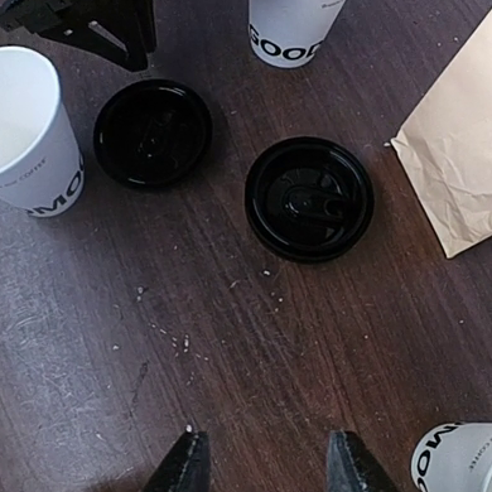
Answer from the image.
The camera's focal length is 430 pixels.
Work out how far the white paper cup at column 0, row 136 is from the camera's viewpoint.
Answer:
0.196 m
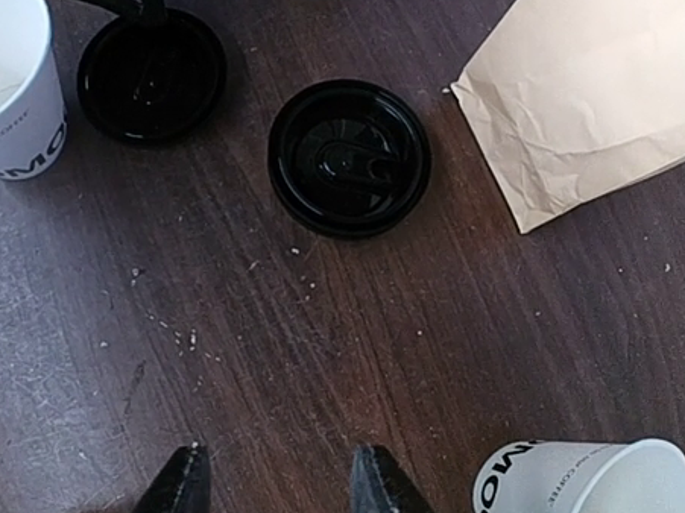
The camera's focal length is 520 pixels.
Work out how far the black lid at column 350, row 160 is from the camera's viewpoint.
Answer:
0.289 m
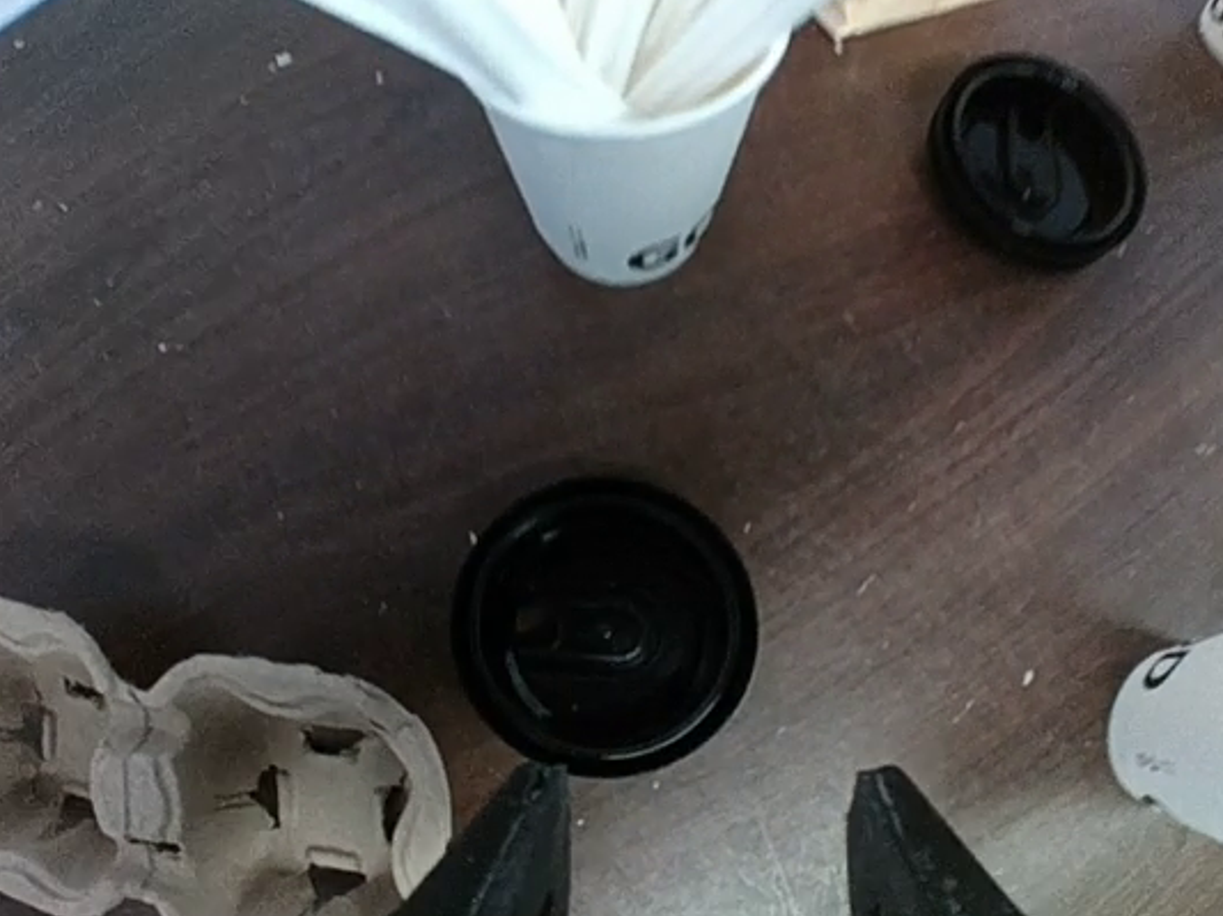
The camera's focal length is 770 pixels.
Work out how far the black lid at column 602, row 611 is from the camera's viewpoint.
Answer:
0.233 m
